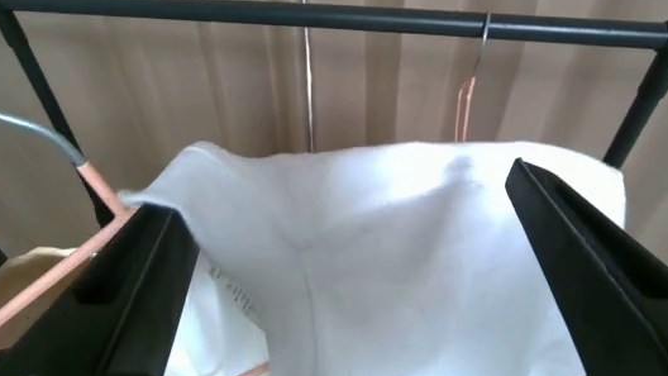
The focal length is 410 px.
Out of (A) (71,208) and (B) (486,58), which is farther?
(A) (71,208)

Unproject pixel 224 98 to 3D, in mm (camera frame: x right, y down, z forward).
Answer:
(-253, -208, 944)

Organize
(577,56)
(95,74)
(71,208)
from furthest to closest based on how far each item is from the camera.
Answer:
(71,208) → (95,74) → (577,56)

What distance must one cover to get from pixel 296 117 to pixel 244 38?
0.659 feet

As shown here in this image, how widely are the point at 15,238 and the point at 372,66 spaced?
1520 mm

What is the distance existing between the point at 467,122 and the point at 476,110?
1.22 inches

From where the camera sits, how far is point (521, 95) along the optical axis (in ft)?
2.658

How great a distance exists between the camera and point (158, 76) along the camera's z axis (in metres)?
0.933

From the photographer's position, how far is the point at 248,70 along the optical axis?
88.7 centimetres

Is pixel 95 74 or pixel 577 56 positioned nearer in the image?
pixel 577 56

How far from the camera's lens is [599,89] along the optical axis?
0.777 metres

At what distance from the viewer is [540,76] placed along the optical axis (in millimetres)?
781

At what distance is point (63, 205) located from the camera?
1.308 m

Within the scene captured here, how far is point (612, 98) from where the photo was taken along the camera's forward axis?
30.80 inches

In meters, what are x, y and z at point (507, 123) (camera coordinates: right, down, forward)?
(0.366, -0.135, 0.853)

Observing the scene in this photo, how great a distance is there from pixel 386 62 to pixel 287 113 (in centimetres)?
25.4

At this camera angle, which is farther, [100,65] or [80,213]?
[80,213]

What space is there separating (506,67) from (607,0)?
0.600 feet

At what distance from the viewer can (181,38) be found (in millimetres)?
863

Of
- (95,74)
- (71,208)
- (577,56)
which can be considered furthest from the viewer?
(71,208)

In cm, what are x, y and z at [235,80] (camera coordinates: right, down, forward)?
(-21.8, -24.0, 90.9)

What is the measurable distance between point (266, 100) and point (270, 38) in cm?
14.8

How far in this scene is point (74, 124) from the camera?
3.470 feet
